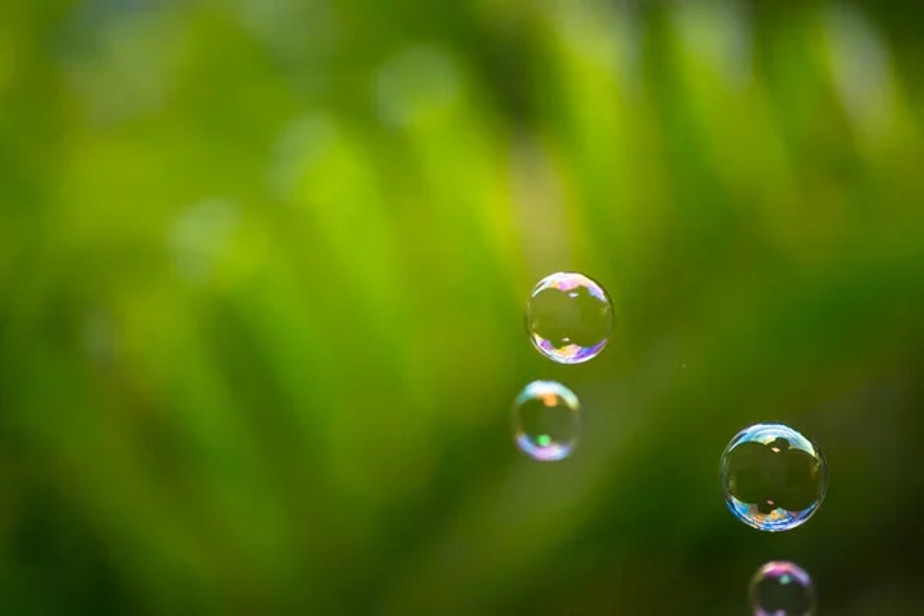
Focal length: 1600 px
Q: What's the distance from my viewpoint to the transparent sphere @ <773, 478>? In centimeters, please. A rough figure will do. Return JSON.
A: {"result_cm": 44}
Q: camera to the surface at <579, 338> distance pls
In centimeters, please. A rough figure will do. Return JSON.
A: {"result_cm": 47}
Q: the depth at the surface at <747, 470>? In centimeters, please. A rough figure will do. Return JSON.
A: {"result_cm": 44}
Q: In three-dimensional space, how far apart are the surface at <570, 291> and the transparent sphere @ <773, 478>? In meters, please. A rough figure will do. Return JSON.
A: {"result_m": 0.08}
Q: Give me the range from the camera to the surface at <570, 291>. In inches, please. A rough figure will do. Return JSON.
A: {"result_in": 19}
